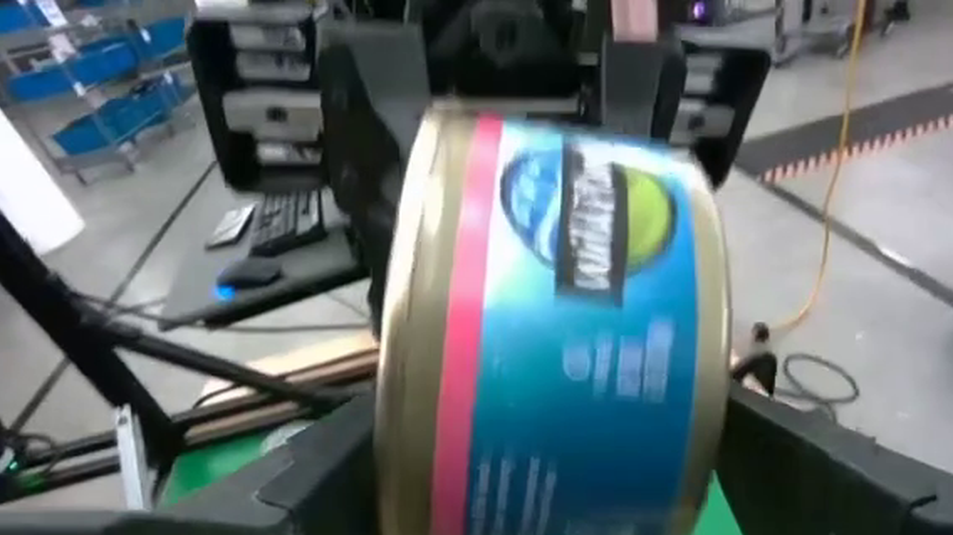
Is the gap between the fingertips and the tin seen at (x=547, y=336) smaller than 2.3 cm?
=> No
